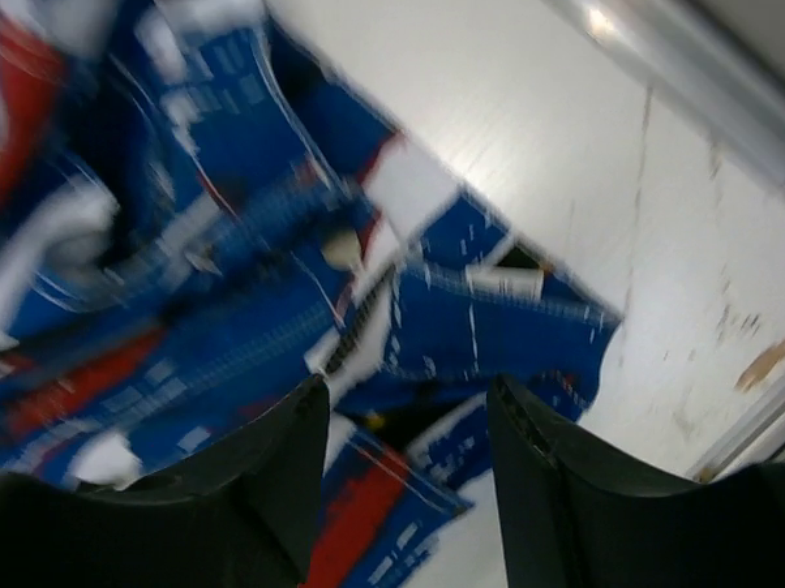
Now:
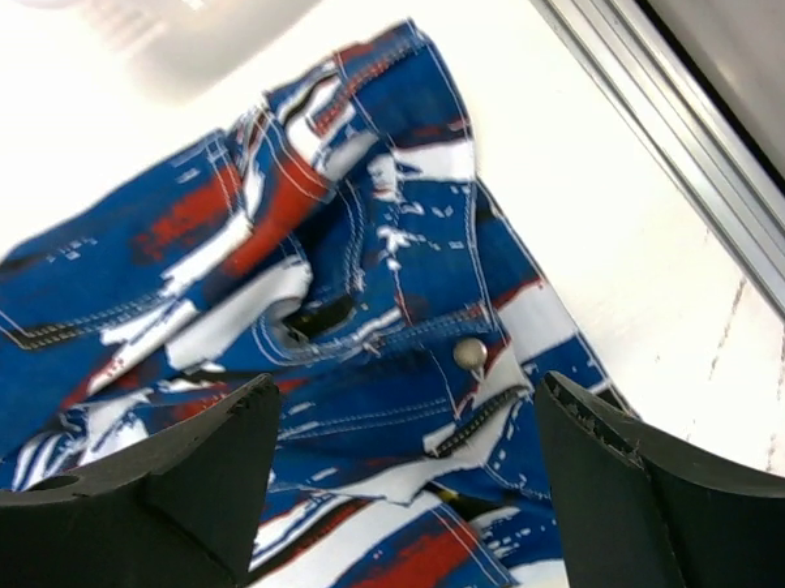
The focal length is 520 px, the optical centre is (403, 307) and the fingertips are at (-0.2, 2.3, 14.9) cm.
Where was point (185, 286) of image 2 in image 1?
out of view
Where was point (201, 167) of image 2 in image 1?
out of view
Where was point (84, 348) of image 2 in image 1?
out of view
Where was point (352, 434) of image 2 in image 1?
[226, 385]
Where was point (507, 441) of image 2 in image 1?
[399, 328]
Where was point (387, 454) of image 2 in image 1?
[266, 393]
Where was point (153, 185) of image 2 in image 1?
out of view
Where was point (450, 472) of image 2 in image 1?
[350, 390]
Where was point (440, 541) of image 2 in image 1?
[368, 482]
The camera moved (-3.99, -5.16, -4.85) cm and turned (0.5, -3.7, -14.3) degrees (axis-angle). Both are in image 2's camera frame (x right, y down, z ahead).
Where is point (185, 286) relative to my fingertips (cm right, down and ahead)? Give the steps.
Match in image 1: out of view, so can't triangulate
Depth ≈ 25.1 cm
Right of the camera = (x − centre x) × depth ÷ focal length = (185 − 403) × 25.1 ÷ 520 = -10.5 cm
Down from the camera = (y − centre y) × depth ÷ focal length = (286 − 307) × 25.1 ÷ 520 = -1.0 cm
From the fingertips = (right, down, depth) − fingertips = (-10.5, -1.0, 25.1) − (-0.2, 2.3, 14.9) = (-10.3, -3.3, 10.2) cm
If I closed now, would that point be between the fingertips? no
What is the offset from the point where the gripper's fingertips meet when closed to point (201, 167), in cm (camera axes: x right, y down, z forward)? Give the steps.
Match in image 1: out of view, so can't triangulate
Depth ≈ 24.7 cm
Right of the camera = (x − centre x) × depth ÷ focal length = (201 − 403) × 24.7 ÷ 520 = -9.6 cm
Down from the camera = (y − centre y) × depth ÷ focal length = (167 − 307) × 24.7 ÷ 520 = -6.7 cm
From the fingertips = (right, down, depth) − fingertips = (-9.6, -6.7, 24.7) − (-0.2, 2.3, 14.9) = (-9.4, -9.0, 9.8) cm
If I closed now, would that point be between the fingertips? no
